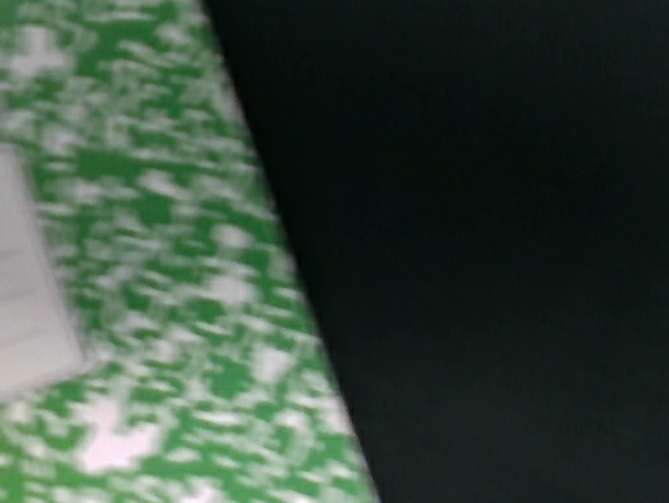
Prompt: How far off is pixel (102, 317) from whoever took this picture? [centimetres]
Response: 13.6cm

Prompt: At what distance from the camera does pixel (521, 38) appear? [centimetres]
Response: 14.1cm

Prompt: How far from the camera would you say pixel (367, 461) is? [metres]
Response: 0.141m

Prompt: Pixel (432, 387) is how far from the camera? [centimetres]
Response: 14.0cm

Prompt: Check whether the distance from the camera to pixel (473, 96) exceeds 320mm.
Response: No

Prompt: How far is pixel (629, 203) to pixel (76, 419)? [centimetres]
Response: 10.2cm

